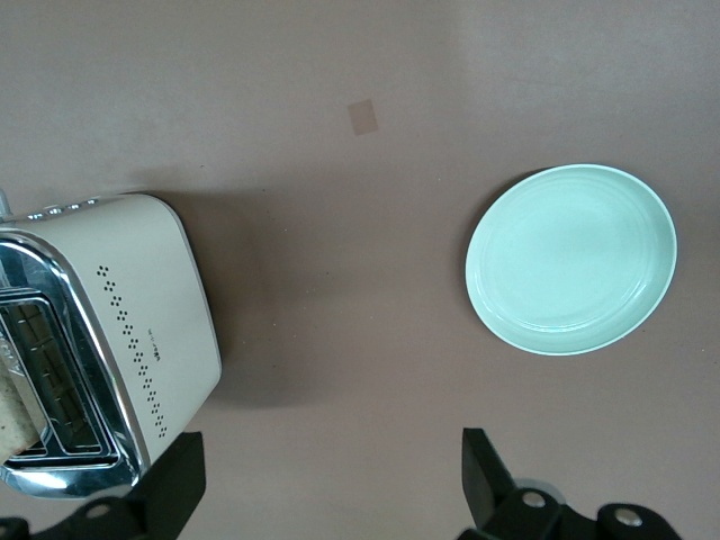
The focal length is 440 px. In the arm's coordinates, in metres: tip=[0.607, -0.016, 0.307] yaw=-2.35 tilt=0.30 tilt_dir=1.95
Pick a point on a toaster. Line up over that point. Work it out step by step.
Toaster: pixel (108, 338)
Where the gripper would land: (390, 227)
Gap right in the picture ≈ -0.210 m
Gap up in the picture ≈ -0.047 m
Picture right, in the arm's axes = (cos(yaw), sin(yaw)) = (cos(-2.35), sin(-2.35)) = (-0.703, -0.711)
Picture up, in the arm's axes = (-sin(yaw), cos(yaw)) = (0.711, -0.703)
Move = gap right × picture right + gap up × picture up = -0.210 × (-0.703, -0.711) + (-0.047) × (0.711, -0.703) = (0.114, 0.182) m
New position = tip + move = (0.607, -0.016) + (0.114, 0.182) = (0.721, 0.166) m
Length of the move = √(0.114² + 0.182²) = 0.215 m
Lined up already (within 0.02 m)? 0.215 ≥ 0.02, so no
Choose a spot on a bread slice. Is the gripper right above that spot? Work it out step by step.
Bread slice: pixel (17, 411)
Where the gripper would land: (390, 227)
Gap right in the picture ≈ -0.295 m
Gap up in the picture ≈ -0.110 m
Picture right, in the arm's axes = (cos(yaw), sin(yaw)) = (cos(-2.35), sin(-2.35)) = (-0.703, -0.711)
Picture up, in the arm's axes = (-sin(yaw), cos(yaw)) = (0.711, -0.703)
Move = gap right × picture right + gap up × picture up = -0.295 × (-0.703, -0.711) + (-0.110) × (0.711, -0.703) = (0.129, 0.287) m
New position = tip + move = (0.607, -0.016) + (0.129, 0.287) = (0.736, 0.271) m
Length of the move = √(0.129² + 0.287²) = 0.315 m
Lined up (within 0.02 m)? 0.315 ≥ 0.02, so no
